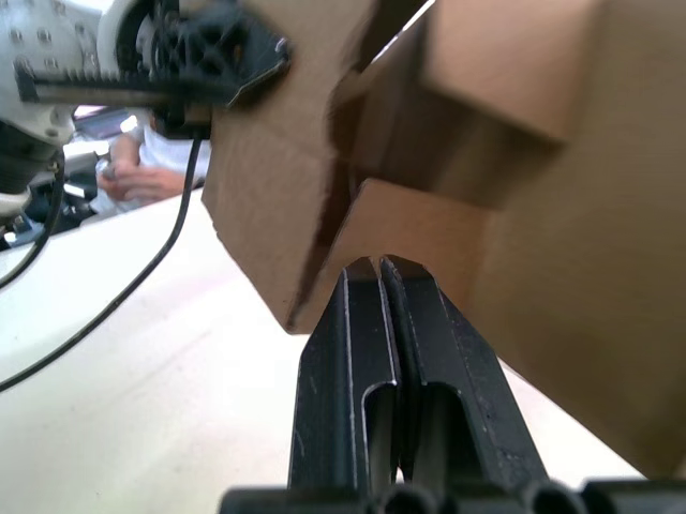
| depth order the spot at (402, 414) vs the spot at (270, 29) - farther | spot at (270, 29) |
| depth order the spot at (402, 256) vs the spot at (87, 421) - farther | spot at (87, 421) |
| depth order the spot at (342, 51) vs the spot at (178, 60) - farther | spot at (178, 60) |
